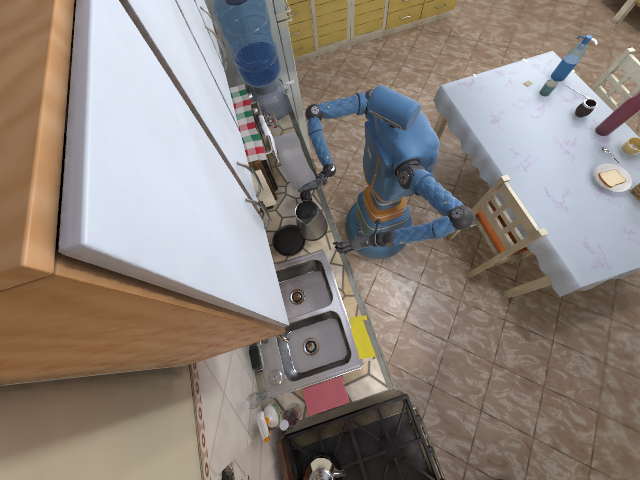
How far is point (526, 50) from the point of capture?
3.13 m

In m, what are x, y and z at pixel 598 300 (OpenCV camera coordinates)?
(2.146, 0.466, 2.103)

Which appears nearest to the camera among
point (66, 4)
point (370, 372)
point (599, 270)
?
point (66, 4)

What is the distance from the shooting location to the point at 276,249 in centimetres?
150.1

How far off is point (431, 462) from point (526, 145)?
1.89m

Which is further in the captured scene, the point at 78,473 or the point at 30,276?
the point at 78,473

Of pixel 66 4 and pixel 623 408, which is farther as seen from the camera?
pixel 623 408

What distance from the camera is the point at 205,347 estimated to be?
0.59 metres

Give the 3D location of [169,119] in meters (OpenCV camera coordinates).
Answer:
(-0.205, -0.164, 0.371)

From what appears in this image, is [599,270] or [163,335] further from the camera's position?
[599,270]

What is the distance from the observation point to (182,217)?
0.31m

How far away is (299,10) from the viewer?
287.8 cm

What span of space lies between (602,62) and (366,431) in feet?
14.28

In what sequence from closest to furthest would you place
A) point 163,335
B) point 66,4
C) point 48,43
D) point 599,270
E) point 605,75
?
1. point 48,43
2. point 66,4
3. point 163,335
4. point 599,270
5. point 605,75

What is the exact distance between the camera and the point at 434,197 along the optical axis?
3.658 ft

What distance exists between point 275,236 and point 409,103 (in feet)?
3.01

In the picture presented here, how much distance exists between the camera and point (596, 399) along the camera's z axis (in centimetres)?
187.7

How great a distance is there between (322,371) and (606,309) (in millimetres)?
2311

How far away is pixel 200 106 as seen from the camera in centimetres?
56.5

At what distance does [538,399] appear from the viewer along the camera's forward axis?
190.6 centimetres

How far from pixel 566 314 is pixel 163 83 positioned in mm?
2821

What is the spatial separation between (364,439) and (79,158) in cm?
151.6

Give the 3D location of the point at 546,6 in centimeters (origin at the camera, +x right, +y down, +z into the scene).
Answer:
(279.5, -288.1, 336.7)
